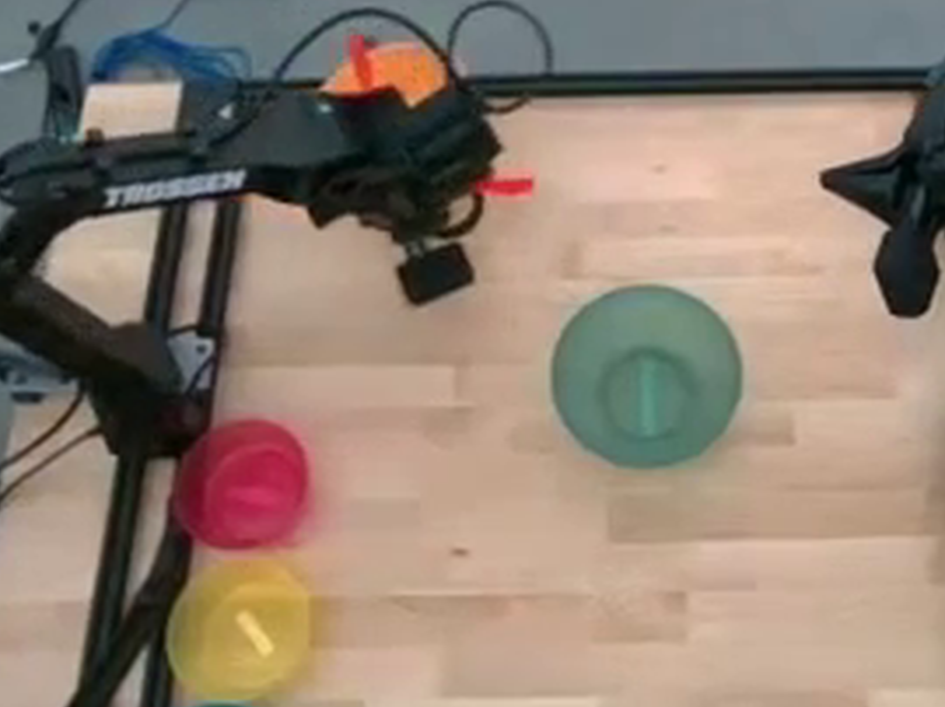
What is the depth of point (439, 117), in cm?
83.0
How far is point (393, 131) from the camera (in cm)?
83.5
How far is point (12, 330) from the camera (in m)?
0.77
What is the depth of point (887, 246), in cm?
72.6
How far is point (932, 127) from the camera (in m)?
0.70
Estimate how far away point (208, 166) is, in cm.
73.4
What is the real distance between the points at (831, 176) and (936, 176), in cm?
12.5
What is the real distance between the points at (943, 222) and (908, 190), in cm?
3.2
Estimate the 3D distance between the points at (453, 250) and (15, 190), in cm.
35.3
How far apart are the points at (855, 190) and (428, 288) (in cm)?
37.4
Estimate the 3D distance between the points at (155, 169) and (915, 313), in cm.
50.4
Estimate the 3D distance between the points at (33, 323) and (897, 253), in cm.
59.3
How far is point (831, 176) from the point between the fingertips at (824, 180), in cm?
1.1
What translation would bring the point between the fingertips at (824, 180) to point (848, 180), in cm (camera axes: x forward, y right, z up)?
-2.3, 1.4, -0.1
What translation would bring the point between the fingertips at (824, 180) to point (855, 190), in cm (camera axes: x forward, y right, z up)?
-2.6, 1.8, -0.9
